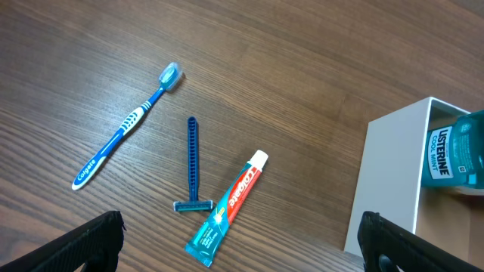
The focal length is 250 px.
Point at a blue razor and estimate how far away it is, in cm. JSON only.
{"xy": [195, 205], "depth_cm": 28.2}
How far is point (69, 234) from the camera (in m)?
0.072
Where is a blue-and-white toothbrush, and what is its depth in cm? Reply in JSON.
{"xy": [172, 74], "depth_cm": 30.5}
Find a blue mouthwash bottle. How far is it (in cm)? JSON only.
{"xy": [454, 150], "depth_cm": 24.6}
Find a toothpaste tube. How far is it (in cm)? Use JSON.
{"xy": [204, 244], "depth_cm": 27.4}
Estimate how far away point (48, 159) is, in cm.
27.7
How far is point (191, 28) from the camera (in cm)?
35.0
